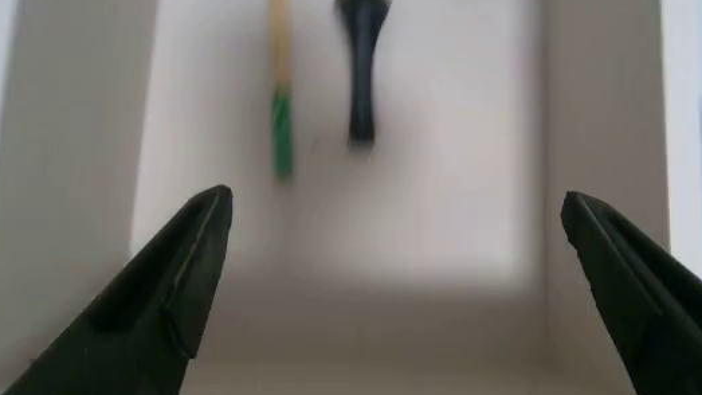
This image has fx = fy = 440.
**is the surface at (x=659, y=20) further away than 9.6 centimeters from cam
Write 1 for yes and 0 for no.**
1

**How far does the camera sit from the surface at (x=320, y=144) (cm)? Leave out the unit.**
36.9

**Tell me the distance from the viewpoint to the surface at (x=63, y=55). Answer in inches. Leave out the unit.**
10.4

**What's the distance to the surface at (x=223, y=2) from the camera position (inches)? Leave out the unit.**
15.1

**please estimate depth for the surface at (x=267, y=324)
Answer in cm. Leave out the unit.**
33.8

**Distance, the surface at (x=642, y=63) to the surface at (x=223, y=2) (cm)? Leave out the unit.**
31.9

